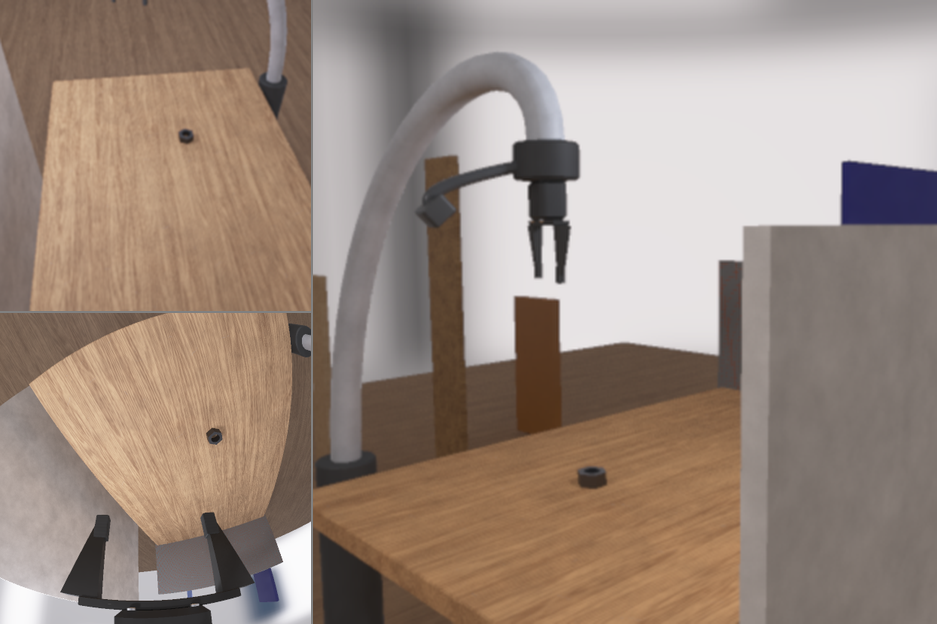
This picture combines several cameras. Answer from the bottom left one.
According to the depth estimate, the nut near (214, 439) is 45.1 cm from the camera.
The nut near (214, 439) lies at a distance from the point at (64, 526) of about 53.1 cm.
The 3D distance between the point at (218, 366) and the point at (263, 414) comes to 20.1 cm.
